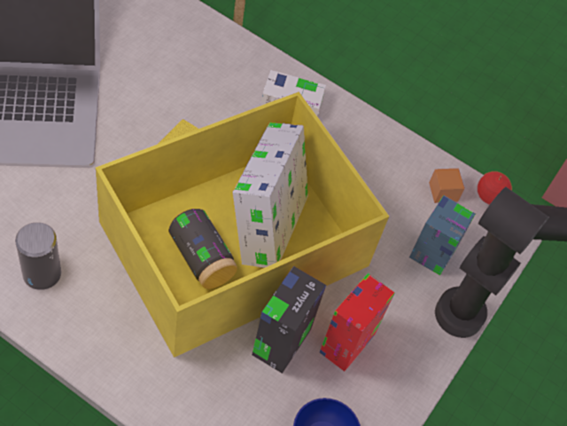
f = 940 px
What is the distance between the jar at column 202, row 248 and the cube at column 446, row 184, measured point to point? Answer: The estimated distance from the cube at column 446, row 184 to the jar at column 202, row 248 is 0.50 m.
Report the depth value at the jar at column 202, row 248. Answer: The z-distance from the camera to the jar at column 202, row 248 is 1.62 m.
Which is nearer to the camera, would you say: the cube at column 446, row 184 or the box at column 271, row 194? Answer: Between the cube at column 446, row 184 and the box at column 271, row 194, the one that comes first in depth is the box.
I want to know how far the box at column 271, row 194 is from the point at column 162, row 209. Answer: The real-world distance between the box at column 271, row 194 and the point at column 162, row 209 is approximately 0.29 m.
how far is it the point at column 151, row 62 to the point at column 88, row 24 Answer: The real-world distance between the point at column 151, row 62 and the point at column 88, row 24 is approximately 0.16 m.
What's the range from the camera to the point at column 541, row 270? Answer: The point at column 541, row 270 is at a depth of 2.74 m.
